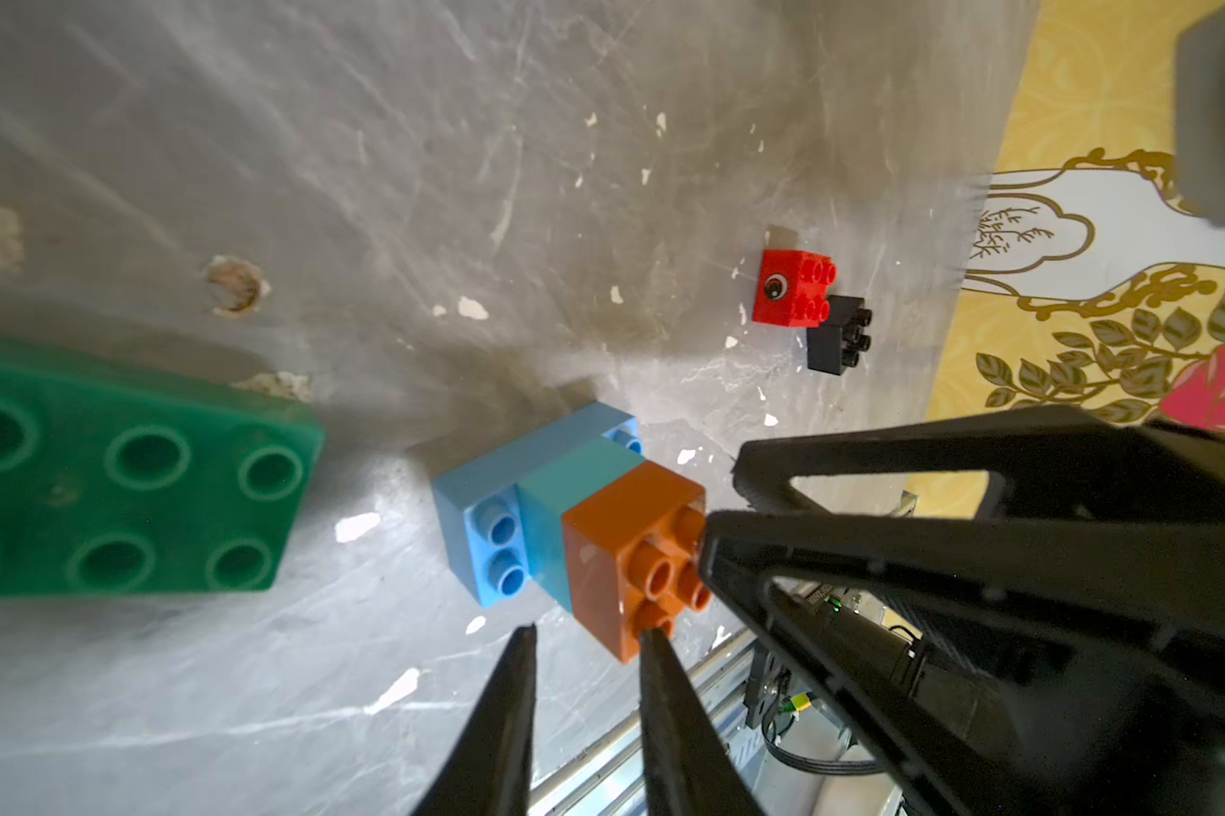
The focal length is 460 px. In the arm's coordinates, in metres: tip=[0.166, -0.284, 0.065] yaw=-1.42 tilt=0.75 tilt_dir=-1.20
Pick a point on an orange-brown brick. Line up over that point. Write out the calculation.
Orange-brown brick: at (632, 558)
Going straight down, the gripper lands at: (486, 564)
Gap right in the image ≈ 0.016 m
Gap up in the image ≈ 0.013 m
Image right, in the arm's axes = (cos(yaw), sin(yaw)) = (cos(-1.42), sin(-1.42)) = (0.150, -0.989)
Image up, in the arm's axes = (-sin(yaw), cos(yaw)) = (0.989, 0.150)
Move = gap right * image right + gap up * image up = 0.016 * (0.150, -0.989) + 0.013 * (0.989, 0.150) = (0.015, -0.014) m
New position = tip + move = (0.166, -0.284) + (0.015, -0.014) = (0.181, -0.298) m
Length of the move = sqrt(0.015^2 + (-0.014)^2) = 0.021 m
Lined up before moving (within 0.02 m)? 0.021 >= 0.02, so no
